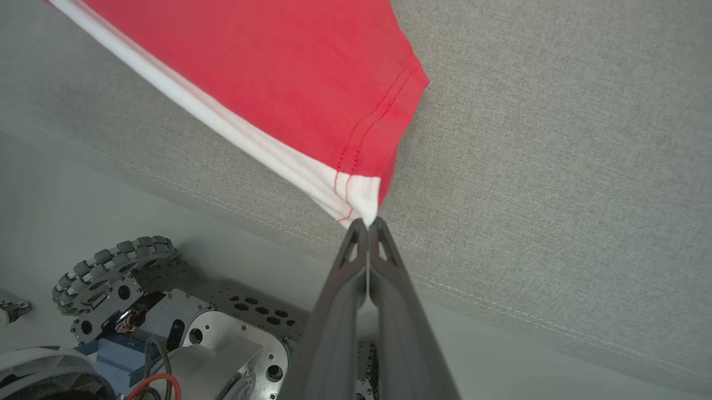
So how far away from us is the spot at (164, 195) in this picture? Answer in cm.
24.4cm
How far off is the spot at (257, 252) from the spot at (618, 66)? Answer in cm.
32.4cm
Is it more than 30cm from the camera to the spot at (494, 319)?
No
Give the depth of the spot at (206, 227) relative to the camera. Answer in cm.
24.5cm
